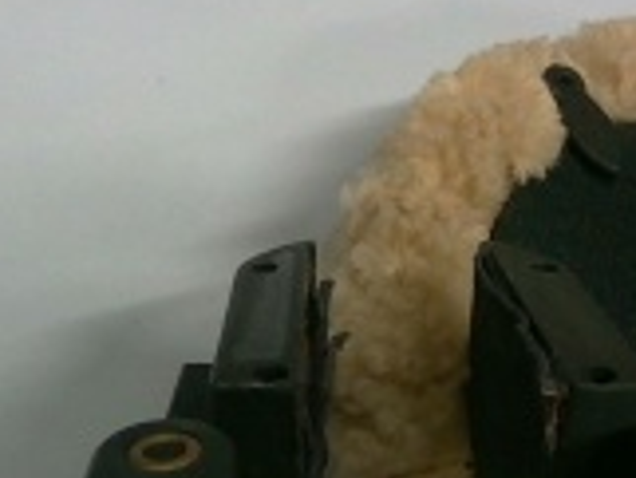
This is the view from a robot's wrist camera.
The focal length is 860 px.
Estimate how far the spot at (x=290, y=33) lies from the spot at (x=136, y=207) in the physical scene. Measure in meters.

About 0.051 m, straight-line.

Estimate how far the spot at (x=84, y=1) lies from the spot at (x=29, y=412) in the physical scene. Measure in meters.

About 0.080 m, straight-line.

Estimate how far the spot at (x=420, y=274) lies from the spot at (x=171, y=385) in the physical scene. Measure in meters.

About 0.043 m, straight-line.

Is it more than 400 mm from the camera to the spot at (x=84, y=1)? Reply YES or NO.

NO

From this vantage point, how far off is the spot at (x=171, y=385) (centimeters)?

12.4 cm from the camera.

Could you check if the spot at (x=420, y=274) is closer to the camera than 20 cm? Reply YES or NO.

YES

